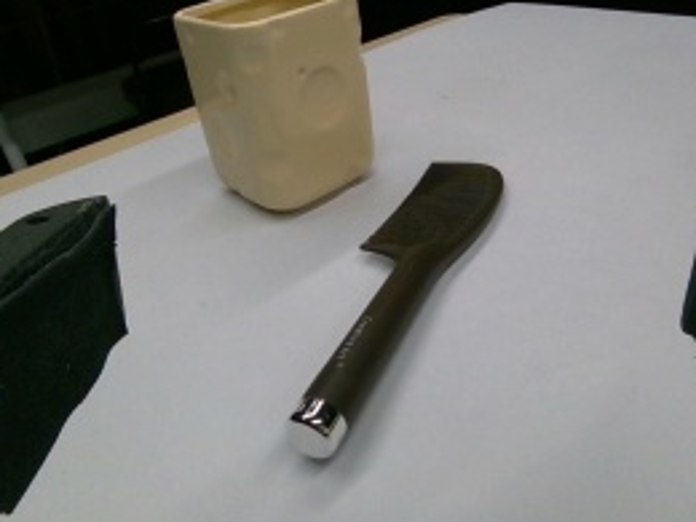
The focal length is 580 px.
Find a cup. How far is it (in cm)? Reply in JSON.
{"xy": [269, 38], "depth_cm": 27.8}
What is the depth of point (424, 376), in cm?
21.8
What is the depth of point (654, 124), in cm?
38.1
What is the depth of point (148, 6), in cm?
111.0
